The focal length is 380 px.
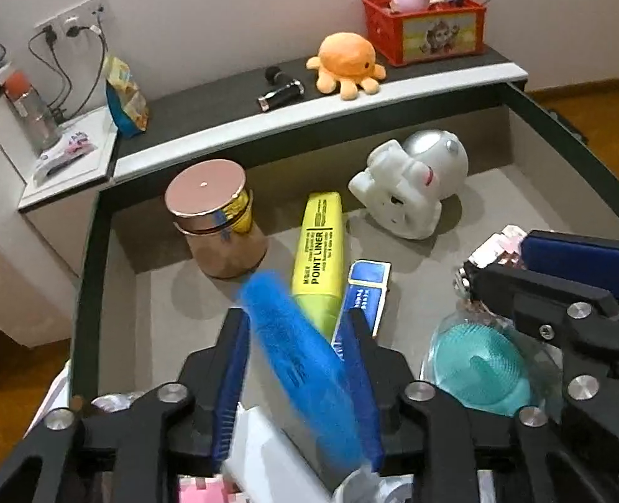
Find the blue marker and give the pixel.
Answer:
[300,371]

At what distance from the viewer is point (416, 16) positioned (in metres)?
0.85

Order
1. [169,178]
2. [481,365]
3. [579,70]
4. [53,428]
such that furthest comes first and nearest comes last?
[579,70], [169,178], [481,365], [53,428]

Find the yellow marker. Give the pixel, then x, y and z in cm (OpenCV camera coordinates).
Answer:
(318, 259), at (0.5, 0.4, 19.7)

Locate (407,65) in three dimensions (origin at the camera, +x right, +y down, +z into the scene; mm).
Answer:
(277, -507, 945)

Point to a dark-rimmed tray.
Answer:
(92, 262)

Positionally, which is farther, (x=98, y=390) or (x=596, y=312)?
(x=98, y=390)

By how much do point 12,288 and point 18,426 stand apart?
47.0 cm

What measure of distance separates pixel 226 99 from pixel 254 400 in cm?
94.2

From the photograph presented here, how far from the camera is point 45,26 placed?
751 millimetres

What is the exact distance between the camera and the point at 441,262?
20.2 cm

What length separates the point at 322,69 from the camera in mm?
888

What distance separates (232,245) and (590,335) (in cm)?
16.8

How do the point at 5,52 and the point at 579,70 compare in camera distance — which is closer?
the point at 5,52

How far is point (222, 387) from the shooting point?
0.274 feet

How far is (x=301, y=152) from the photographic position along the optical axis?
214 millimetres

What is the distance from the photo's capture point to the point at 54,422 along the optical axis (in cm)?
6.3

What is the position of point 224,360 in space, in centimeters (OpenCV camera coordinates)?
(-2.1, 2.8, 9.2)

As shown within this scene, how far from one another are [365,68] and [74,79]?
84.4 centimetres

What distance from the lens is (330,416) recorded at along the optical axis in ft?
0.34
